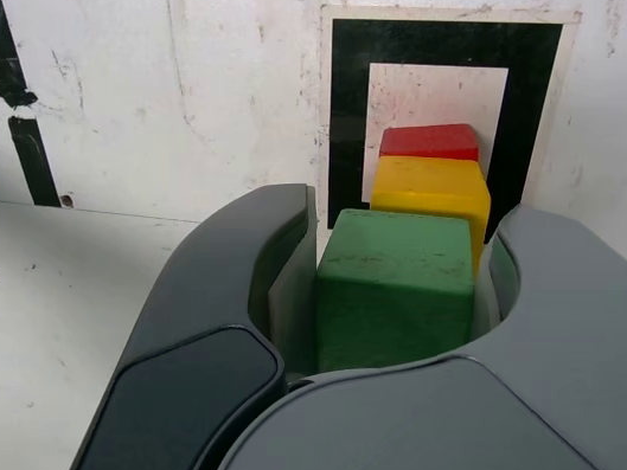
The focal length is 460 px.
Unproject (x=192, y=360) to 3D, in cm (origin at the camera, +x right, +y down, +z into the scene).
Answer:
(-1.9, 2.0, 7.1)

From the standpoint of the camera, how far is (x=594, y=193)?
0.734 ft

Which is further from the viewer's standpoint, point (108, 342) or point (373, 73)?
point (108, 342)

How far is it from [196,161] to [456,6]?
14.8 cm

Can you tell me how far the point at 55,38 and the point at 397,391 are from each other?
10.17 inches

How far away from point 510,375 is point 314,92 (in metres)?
0.187

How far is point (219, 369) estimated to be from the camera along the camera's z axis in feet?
0.226

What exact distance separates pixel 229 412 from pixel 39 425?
0.435 metres

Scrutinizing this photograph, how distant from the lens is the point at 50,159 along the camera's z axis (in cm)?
27.1

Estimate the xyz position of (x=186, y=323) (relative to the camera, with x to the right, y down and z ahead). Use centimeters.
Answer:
(-2.1, 1.5, 7.7)

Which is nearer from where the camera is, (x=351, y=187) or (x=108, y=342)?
(x=351, y=187)

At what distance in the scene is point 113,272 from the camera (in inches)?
11.90

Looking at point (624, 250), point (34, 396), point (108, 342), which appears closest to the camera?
point (624, 250)

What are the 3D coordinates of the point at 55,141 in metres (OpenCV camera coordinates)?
(-0.150, -0.054, 0.265)

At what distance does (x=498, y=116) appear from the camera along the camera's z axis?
0.216 meters

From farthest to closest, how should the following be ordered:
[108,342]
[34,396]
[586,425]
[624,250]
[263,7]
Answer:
[34,396]
[108,342]
[624,250]
[263,7]
[586,425]

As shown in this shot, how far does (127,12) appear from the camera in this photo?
22.4 centimetres

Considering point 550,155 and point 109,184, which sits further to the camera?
point 109,184

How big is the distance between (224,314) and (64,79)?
0.747 feet

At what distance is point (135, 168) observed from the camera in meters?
0.263

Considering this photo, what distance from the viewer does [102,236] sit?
290 millimetres

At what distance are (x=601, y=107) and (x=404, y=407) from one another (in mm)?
202

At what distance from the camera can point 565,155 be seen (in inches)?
8.59
